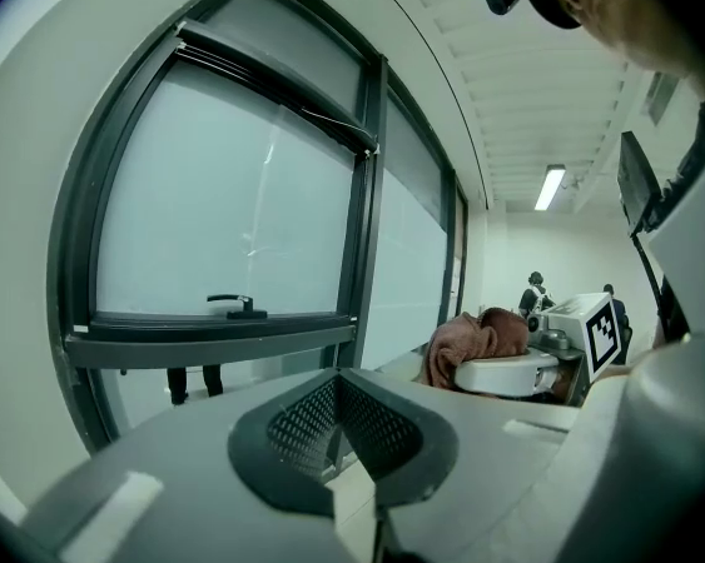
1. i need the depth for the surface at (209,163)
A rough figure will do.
39 centimeters
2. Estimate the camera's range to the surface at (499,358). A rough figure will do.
14 centimeters
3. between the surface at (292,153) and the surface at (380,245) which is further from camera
the surface at (380,245)
